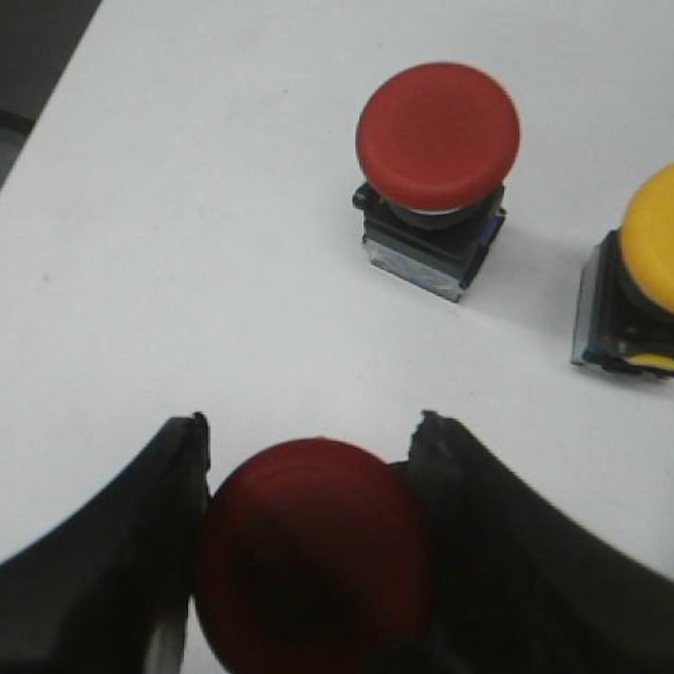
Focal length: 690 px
How wide does the hand have to open to take the red button @ (440, 127)?
Options: 2.8 inches | 1.5 inches
1.5 inches

